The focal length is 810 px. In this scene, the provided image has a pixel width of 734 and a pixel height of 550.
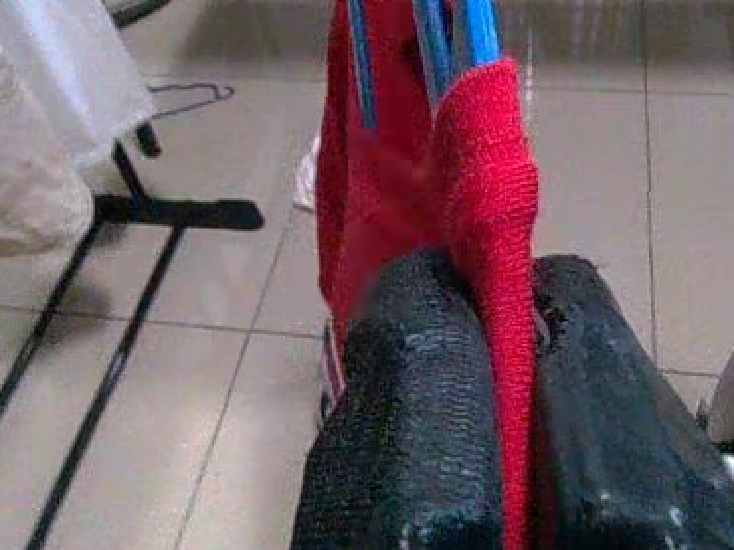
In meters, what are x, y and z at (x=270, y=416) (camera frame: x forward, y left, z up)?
(1.098, 0.129, -0.189)

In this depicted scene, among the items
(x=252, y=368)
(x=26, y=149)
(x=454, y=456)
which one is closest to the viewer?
(x=454, y=456)

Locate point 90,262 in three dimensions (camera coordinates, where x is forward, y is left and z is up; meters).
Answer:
(1.295, 0.437, 0.021)

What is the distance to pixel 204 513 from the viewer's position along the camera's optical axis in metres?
1.03

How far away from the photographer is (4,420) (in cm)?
115.3

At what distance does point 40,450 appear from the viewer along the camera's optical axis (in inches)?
43.96

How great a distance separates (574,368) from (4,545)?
44.61 inches

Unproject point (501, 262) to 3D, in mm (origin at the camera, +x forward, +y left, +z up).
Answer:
(71, -12, 1)

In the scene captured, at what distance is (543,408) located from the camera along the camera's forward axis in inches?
2.59

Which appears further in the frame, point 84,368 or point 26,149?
point 84,368

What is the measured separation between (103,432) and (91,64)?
48.8 centimetres

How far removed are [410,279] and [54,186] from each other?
85.6 centimetres

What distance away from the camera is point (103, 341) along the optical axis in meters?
1.21

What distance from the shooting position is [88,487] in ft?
3.50

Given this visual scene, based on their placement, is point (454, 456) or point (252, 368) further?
point (252, 368)

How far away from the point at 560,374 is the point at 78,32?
0.97 metres

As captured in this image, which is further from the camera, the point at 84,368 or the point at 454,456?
the point at 84,368

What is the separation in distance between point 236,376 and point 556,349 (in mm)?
1098

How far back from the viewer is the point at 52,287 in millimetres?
1280

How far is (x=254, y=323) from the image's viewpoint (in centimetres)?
119.3

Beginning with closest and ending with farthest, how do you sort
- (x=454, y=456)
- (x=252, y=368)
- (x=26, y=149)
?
(x=454, y=456), (x=26, y=149), (x=252, y=368)

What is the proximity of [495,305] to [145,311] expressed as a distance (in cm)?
120.4

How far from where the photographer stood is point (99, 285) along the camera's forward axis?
1.27m
